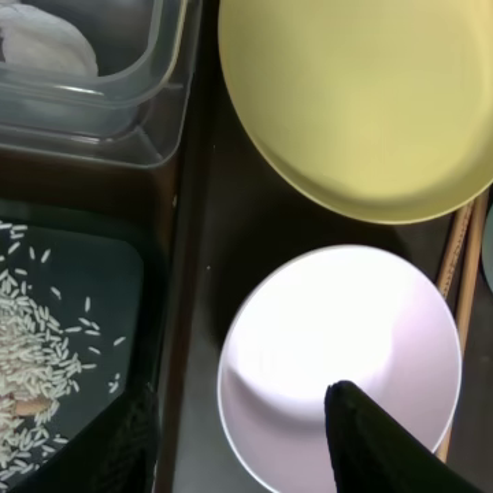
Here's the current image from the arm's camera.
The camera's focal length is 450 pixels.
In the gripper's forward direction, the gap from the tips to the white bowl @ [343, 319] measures 13.2cm.
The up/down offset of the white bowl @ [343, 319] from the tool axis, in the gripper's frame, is 7.2cm down.
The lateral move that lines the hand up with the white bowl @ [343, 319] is 5.8cm to the right.
